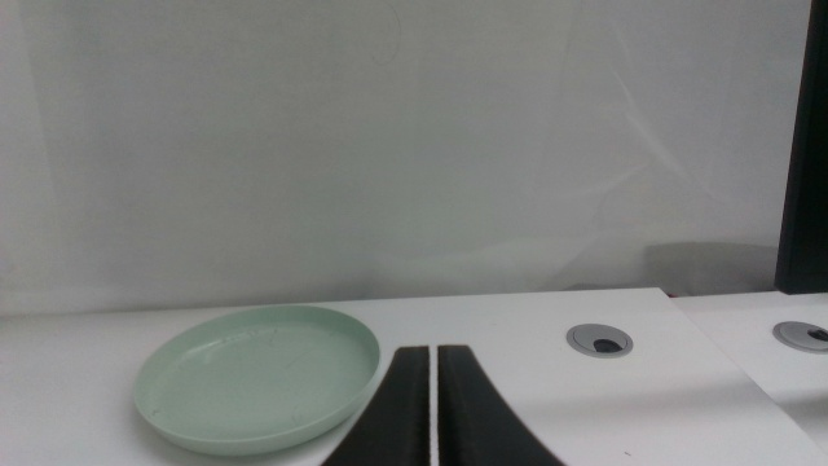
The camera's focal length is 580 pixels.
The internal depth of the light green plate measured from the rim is 0.018 m.
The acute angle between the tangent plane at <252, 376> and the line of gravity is 88°.
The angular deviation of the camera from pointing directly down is 71°.
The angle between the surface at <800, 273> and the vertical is 7°.
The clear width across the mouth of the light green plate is 0.184 m.
